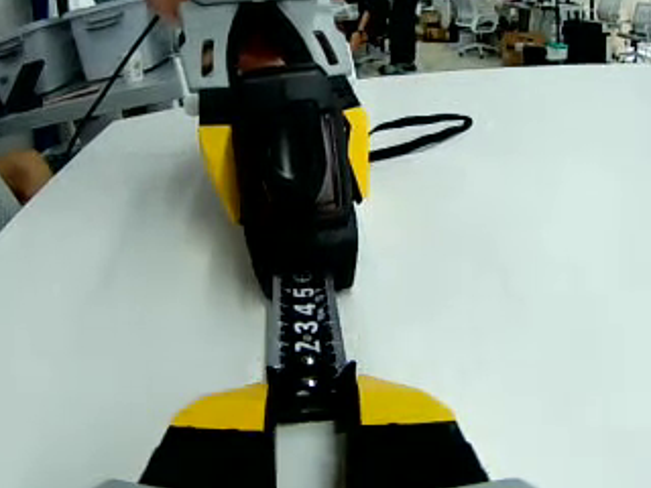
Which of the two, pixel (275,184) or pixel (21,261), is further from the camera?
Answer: pixel (21,261)
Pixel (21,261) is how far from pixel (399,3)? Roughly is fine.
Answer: 420 centimeters
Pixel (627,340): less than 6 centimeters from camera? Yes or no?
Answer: no
